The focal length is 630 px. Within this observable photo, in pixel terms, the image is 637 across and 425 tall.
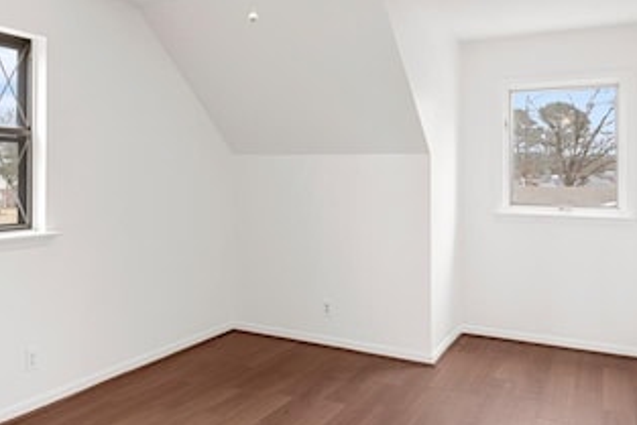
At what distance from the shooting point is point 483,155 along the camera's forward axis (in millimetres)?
5578

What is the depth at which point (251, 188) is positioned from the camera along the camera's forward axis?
534cm

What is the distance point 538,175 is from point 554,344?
1.32m

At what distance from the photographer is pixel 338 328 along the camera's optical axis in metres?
5.10

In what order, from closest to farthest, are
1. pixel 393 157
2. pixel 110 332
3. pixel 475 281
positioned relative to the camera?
pixel 110 332 < pixel 393 157 < pixel 475 281

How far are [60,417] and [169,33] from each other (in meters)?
2.63

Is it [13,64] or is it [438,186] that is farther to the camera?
[438,186]

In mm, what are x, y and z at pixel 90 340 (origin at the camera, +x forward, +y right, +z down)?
(3823, -1426, 805)

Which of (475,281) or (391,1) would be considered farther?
(475,281)

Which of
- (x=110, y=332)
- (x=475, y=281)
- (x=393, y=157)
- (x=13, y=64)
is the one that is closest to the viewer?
(x=13, y=64)

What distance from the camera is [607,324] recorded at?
5335 mm

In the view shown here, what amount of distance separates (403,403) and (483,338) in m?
1.82

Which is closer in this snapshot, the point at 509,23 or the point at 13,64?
the point at 13,64

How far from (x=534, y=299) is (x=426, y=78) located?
2098 millimetres

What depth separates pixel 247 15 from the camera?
4.03 metres

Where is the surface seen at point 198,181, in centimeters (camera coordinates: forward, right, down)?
(490, -95, -24)

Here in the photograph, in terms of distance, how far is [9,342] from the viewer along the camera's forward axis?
3.22m

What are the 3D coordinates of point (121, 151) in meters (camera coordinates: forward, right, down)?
(4.04, -1.31, -0.40)

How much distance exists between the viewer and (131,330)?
13.8 feet

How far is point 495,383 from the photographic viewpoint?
14.7ft

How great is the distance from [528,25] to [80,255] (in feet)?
12.1

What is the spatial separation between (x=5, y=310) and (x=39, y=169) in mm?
813

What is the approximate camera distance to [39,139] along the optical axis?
341 centimetres
